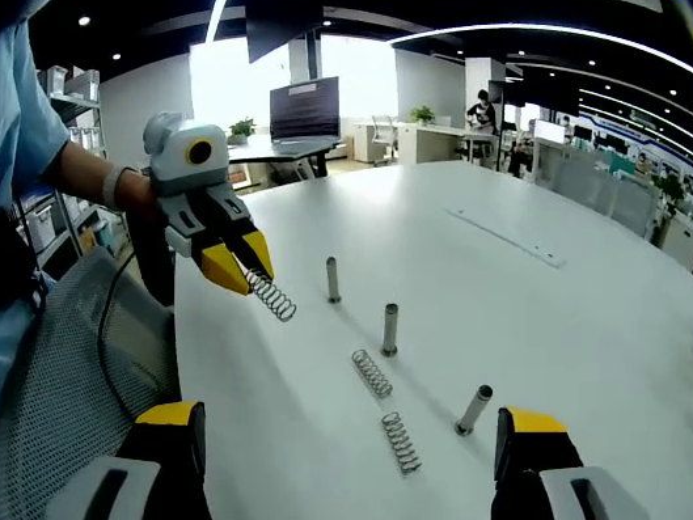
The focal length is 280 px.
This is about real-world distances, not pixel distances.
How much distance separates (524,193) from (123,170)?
1.023 metres

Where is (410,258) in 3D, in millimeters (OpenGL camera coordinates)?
(101, 2, -431)

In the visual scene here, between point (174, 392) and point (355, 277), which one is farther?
point (355, 277)

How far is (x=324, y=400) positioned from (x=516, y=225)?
1.804ft

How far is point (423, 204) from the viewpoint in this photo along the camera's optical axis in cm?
64.8

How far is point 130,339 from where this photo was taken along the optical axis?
0.243 m

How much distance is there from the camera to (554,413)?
0.179 meters

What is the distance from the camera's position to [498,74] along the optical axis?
389.2 centimetres

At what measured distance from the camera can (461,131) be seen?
351.8 centimetres

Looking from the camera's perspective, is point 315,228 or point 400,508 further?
point 315,228

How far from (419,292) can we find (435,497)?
25.4cm

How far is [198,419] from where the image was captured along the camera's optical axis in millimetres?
81

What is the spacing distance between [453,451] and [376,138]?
472.8 cm

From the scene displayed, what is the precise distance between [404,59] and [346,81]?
4.465 ft

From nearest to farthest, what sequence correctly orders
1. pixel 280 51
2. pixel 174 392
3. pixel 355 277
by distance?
1. pixel 174 392
2. pixel 355 277
3. pixel 280 51

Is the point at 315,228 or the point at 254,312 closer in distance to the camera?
the point at 254,312

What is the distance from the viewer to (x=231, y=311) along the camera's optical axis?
1.109ft

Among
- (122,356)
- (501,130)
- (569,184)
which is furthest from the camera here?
(501,130)

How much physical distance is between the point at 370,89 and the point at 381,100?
298 mm

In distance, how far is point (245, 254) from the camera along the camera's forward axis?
0.224 m

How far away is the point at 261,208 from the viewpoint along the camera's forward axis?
67.4cm

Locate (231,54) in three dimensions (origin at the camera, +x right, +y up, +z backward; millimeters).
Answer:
(-1820, 3362, -3286)

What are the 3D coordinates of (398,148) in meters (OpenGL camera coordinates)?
(0.807, 1.725, -4.001)
